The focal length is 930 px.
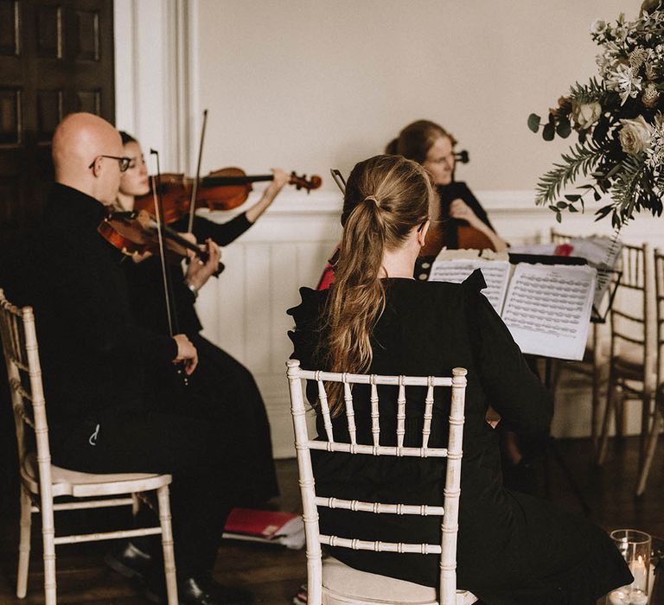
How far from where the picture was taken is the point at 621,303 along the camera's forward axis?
14.3 ft

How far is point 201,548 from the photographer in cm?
264

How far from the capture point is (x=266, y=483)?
3359 mm

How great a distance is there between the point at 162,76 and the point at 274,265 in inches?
35.3

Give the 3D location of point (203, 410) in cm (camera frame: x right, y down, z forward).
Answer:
(-45, 38, 328)

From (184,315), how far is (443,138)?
122 cm

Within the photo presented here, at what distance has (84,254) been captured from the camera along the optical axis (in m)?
2.36

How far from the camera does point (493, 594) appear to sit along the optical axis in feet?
5.89

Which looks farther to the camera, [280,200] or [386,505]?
[280,200]

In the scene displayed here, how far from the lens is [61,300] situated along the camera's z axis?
2.36 metres

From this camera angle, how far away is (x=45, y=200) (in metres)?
3.65

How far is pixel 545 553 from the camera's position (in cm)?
181

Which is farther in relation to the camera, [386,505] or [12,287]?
[12,287]

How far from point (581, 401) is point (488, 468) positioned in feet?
8.80

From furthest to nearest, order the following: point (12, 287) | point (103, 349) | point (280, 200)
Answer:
point (280, 200) → point (12, 287) → point (103, 349)

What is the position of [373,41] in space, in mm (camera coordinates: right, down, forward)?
(175, -1111, 3945)

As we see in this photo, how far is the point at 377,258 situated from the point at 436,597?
25.5 inches

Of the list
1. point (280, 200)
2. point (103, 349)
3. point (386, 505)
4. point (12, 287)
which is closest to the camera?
point (386, 505)

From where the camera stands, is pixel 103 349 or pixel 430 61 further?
pixel 430 61

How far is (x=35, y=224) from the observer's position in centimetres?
358

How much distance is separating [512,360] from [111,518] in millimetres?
2049

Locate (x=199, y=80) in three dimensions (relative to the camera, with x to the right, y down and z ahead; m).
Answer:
(-0.54, -0.90, 3.77)

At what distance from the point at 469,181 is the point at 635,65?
6.89 ft
